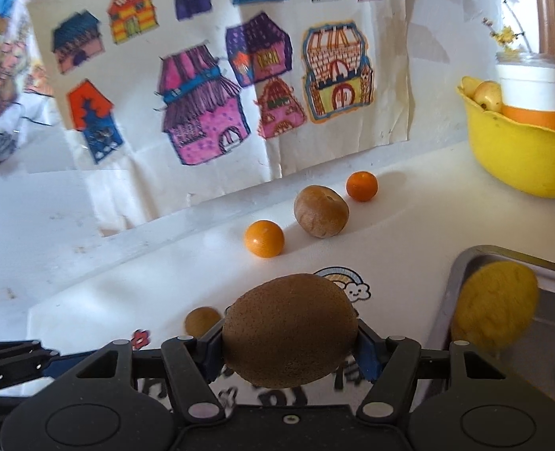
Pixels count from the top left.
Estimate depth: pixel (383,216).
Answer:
Roughly 28.3 cm.
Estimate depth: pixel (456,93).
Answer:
Roughly 32.8 cm.
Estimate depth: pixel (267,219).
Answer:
Roughly 31.6 cm.
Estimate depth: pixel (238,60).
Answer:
Roughly 23.9 cm.
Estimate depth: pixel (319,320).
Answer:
Roughly 10.2 cm.
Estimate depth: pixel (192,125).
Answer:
Roughly 26.3 cm.
